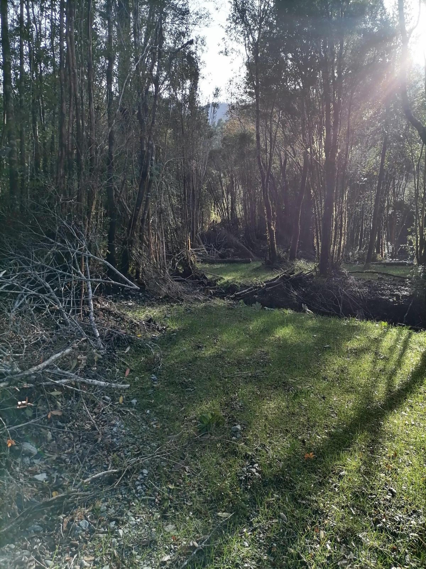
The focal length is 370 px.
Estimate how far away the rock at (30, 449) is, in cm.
307.2
